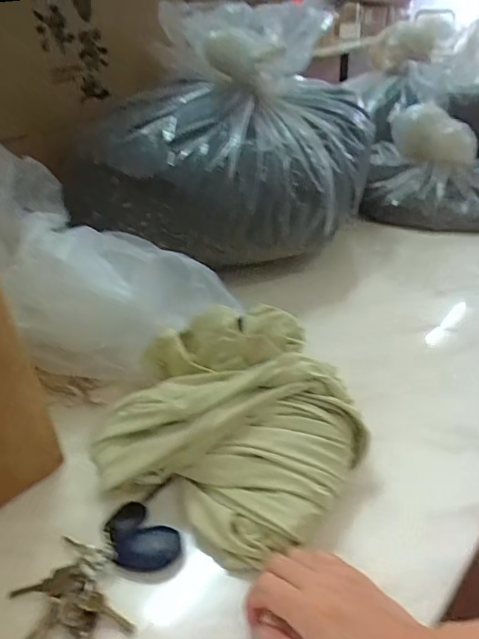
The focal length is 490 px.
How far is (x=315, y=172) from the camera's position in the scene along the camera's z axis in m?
0.710

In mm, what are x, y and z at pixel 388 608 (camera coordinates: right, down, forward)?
(100, 194, 332)

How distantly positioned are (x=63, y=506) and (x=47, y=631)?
0.359 ft

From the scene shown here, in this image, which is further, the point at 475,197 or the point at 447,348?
the point at 475,197

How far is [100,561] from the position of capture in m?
0.401

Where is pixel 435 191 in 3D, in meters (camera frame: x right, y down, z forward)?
(0.375, -0.245, 0.933)

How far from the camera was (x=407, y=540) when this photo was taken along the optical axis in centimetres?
41.9

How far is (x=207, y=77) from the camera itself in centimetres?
78.4

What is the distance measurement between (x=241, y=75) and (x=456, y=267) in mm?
456

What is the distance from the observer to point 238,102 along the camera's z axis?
73.6 cm

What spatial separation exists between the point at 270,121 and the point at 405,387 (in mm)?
434

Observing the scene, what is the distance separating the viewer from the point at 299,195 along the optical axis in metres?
0.692

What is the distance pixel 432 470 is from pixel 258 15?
714 millimetres

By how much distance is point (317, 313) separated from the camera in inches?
26.49

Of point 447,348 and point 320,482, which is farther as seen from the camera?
point 447,348

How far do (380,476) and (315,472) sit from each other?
0.081 metres

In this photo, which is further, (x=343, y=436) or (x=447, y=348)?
(x=447, y=348)

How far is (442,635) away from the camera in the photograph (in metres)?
0.310

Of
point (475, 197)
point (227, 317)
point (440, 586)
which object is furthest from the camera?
point (475, 197)

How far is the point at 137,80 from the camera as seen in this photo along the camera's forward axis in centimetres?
107.7

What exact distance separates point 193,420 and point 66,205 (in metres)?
0.428

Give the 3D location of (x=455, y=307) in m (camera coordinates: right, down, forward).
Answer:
(0.305, -0.017, 0.692)

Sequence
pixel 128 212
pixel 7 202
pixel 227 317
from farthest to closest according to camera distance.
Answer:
pixel 128 212, pixel 7 202, pixel 227 317
